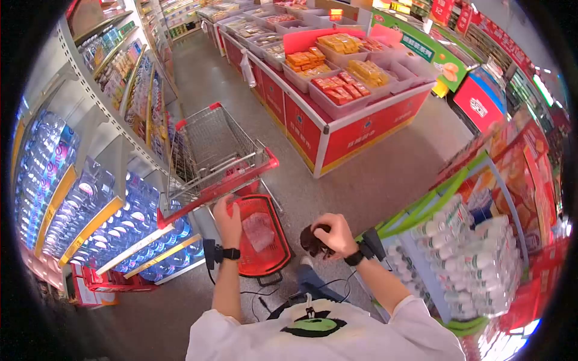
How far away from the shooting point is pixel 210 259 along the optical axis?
344 millimetres

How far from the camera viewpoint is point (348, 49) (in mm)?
1019

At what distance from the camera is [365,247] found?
12.76 inches

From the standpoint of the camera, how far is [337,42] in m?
0.955

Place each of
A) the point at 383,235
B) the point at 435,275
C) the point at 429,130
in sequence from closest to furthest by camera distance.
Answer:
the point at 435,275
the point at 383,235
the point at 429,130

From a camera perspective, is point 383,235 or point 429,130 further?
point 429,130

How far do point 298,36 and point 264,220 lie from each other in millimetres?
1331

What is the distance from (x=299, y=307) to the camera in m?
0.412

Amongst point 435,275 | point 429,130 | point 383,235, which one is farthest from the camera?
point 429,130

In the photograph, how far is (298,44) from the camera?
963mm

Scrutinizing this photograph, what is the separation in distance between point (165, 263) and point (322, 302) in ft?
3.434

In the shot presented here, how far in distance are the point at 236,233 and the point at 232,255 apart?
2.05 inches

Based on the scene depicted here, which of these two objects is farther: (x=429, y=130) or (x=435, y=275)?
(x=429, y=130)

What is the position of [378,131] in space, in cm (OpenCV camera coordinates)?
(74.2, -41.0, 147.4)

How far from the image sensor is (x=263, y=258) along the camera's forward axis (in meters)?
1.184

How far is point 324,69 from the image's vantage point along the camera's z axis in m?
1.054

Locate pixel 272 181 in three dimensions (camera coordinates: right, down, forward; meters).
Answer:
(-0.187, 0.029, 1.569)

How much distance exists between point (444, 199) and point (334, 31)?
1233mm

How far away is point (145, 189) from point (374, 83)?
139.0 centimetres

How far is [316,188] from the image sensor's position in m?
1.521

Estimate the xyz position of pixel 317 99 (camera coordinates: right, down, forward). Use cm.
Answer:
(13.3, -45.6, 99.8)

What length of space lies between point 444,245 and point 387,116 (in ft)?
4.705
